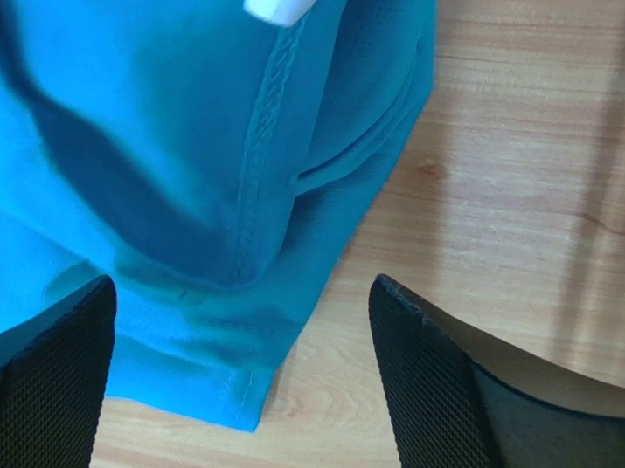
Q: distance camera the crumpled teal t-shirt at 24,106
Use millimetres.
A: 146 millimetres.
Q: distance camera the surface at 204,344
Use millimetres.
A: 178 millimetres.
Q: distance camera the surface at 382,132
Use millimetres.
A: 169 millimetres.
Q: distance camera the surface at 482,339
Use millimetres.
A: 106 millimetres.
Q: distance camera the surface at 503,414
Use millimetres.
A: 78 millimetres.
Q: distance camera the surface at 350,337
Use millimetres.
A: 207 millimetres.
